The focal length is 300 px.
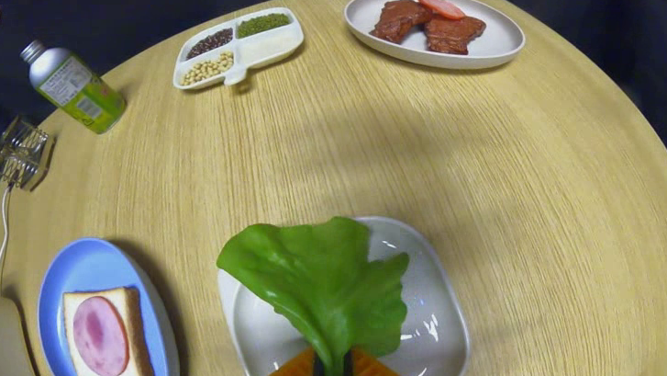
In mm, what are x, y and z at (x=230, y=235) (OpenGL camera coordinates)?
(-76, -39, -211)

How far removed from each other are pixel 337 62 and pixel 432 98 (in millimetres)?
106

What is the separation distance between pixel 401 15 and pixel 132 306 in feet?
1.307

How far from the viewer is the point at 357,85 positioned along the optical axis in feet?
0.848

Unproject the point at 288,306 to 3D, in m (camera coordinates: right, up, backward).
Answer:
(-0.021, -0.063, -0.129)

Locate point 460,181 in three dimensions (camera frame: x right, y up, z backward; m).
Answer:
(0.088, 0.007, -0.198)

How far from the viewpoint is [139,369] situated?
0.149m

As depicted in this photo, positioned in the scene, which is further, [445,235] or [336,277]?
[445,235]

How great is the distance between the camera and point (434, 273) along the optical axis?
0.165m

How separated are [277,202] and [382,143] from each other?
9.2cm

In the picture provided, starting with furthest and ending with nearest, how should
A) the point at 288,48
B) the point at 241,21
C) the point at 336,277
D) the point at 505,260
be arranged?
the point at 241,21 → the point at 288,48 → the point at 505,260 → the point at 336,277

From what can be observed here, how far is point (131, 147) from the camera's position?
0.941 feet

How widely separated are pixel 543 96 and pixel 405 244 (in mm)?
218

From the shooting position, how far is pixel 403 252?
0.564ft

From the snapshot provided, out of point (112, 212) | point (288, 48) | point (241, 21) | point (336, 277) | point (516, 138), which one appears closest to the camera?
point (336, 277)

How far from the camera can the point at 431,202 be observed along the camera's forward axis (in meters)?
0.195

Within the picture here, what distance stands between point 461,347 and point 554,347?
7.2 centimetres

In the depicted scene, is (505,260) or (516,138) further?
(516,138)

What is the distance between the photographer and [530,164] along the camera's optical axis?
0.195 metres

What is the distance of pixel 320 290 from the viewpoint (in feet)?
0.451

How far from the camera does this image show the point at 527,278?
15.8 cm

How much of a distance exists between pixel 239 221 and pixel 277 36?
0.831 feet

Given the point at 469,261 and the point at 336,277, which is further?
the point at 469,261
